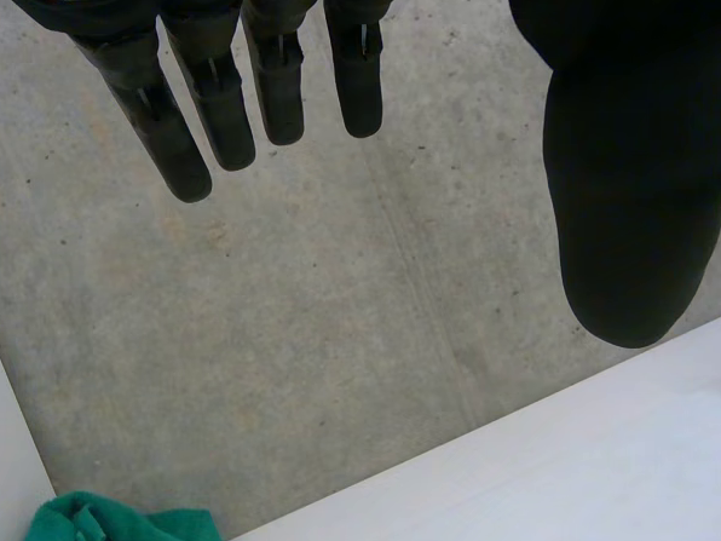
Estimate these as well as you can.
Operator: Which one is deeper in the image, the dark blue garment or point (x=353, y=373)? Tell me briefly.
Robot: I'd need a view that shows the dark blue garment, and this one doesn't.
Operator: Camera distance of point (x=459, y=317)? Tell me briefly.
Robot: About 71.4 cm.
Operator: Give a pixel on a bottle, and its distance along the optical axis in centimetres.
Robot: There isn't a bottle in this view.
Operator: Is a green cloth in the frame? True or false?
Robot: true
